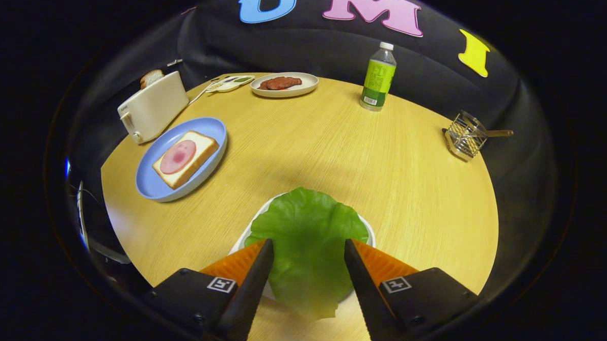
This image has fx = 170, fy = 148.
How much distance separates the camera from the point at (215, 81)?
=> ~58.5 cm
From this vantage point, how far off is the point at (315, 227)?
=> ~15.3 cm
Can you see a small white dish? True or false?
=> true
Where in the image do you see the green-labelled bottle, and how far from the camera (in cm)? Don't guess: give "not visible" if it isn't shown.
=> (378, 78), 29.0 cm
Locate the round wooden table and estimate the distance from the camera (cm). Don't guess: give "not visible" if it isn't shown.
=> (340, 152), 26.6 cm
